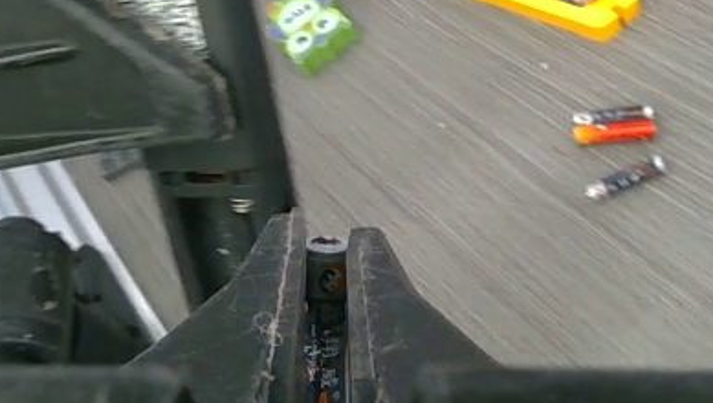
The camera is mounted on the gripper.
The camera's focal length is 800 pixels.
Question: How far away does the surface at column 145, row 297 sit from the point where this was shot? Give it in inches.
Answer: 21.1 in

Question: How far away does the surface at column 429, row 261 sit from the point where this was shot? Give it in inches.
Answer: 18.2 in

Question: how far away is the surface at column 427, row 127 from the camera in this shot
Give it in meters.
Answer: 0.505 m

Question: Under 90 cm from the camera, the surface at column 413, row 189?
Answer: yep

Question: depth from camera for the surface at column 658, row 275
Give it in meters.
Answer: 0.406 m

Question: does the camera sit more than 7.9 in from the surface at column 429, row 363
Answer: nope

